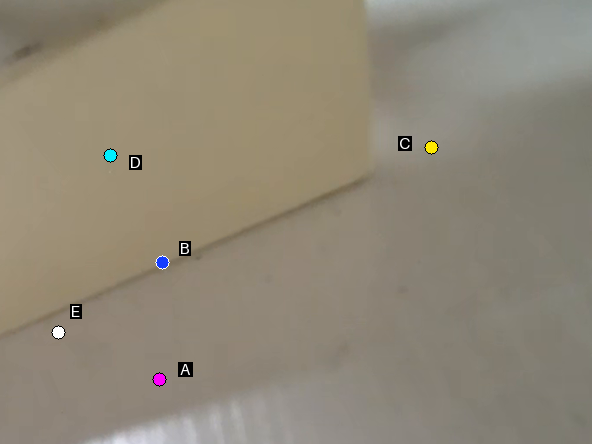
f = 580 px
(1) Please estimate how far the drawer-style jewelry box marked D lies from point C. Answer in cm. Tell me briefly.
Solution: I'd say 4.4 cm.
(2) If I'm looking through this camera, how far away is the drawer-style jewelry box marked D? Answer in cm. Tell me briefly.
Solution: 6.5 cm, roughly.
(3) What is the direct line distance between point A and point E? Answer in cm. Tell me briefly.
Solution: Best guess: 1.7 cm.
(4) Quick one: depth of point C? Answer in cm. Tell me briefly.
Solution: It's about 8.9 cm away.
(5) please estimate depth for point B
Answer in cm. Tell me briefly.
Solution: That's 8.0 cm.
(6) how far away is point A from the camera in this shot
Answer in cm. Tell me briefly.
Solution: Close to 7.0 cm.
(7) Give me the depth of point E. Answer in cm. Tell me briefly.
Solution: 7.5 cm from the camera.
